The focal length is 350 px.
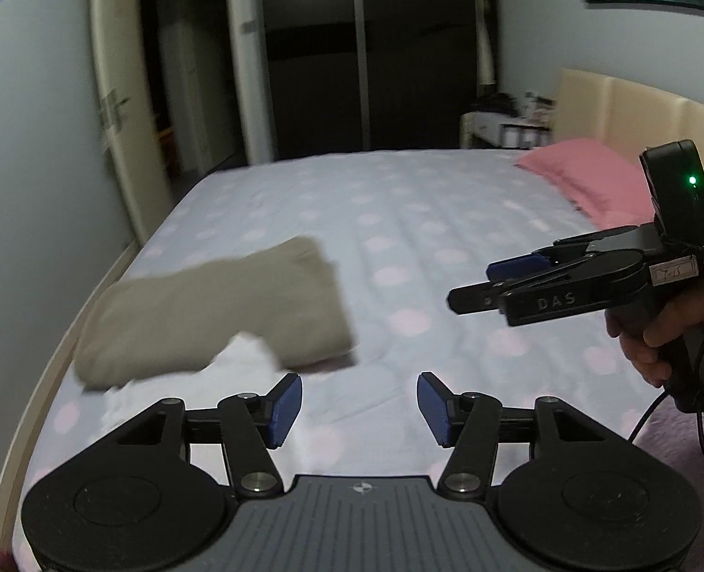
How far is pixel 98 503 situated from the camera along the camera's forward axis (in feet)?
0.139

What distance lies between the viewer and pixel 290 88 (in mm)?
2123

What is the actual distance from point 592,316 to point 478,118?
182.7 cm

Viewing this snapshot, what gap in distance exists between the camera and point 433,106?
7.315 ft

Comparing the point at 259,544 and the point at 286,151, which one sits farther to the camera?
the point at 286,151

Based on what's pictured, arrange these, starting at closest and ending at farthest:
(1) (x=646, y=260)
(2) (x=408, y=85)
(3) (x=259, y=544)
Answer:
(3) (x=259, y=544)
(1) (x=646, y=260)
(2) (x=408, y=85)

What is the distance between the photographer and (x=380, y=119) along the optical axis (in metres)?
2.292

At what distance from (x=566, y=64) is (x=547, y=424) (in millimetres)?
2217

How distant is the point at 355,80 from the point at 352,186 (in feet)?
4.731

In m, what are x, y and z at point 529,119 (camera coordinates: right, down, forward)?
(1.071, -1.032, 1.744)

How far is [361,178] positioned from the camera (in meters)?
1.256

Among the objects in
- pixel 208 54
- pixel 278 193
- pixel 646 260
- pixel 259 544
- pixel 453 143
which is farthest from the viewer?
pixel 208 54

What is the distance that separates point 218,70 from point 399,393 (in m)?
4.007

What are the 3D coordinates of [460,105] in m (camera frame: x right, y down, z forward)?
(0.783, -1.335, 2.224)

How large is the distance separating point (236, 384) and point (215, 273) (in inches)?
12.25

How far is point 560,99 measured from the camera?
1.451 metres

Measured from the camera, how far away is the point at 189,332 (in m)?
0.500

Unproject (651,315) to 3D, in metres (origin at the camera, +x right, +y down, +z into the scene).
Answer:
(0.172, 0.015, 0.144)

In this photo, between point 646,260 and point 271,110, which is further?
point 271,110

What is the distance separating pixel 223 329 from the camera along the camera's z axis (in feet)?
1.657

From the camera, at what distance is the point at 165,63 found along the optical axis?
2.541 m

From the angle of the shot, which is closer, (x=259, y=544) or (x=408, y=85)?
(x=259, y=544)

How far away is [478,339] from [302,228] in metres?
0.570
